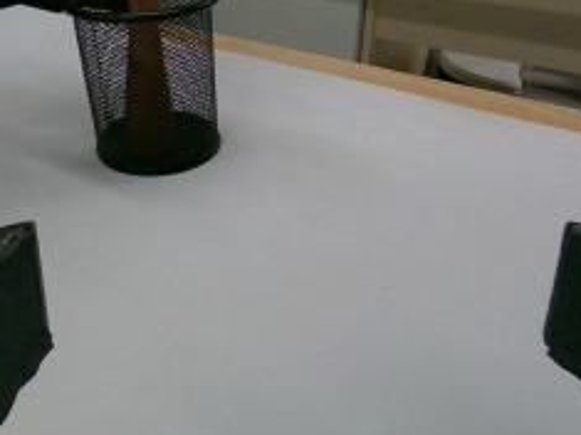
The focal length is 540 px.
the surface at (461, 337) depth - 0.23 metres.
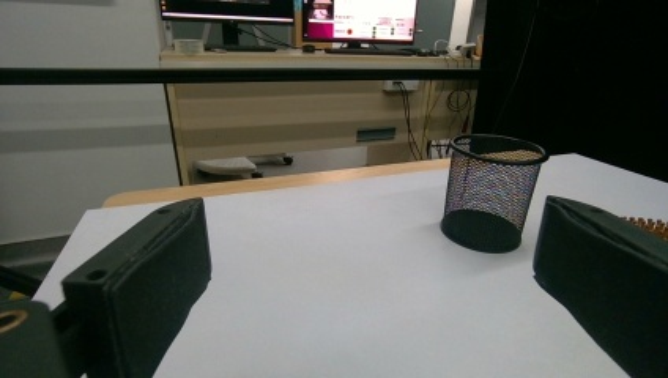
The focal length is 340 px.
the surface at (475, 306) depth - 0.27 metres.
